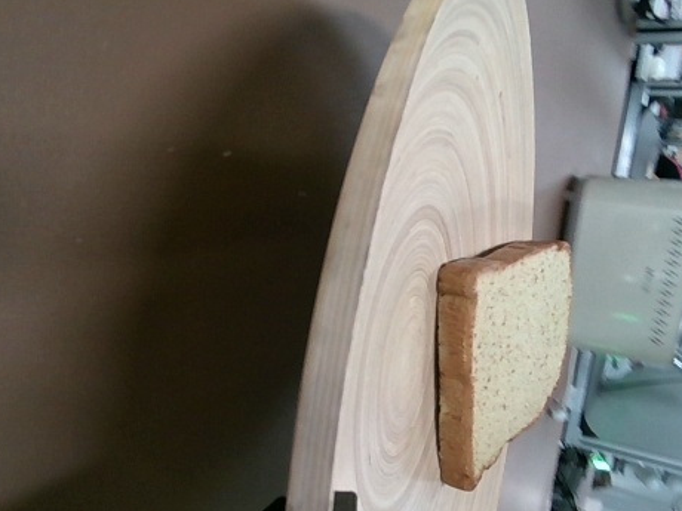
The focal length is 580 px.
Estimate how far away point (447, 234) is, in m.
0.231
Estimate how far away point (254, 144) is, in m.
0.187
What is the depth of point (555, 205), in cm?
72.0
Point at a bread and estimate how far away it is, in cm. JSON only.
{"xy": [506, 298], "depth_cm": 26.0}
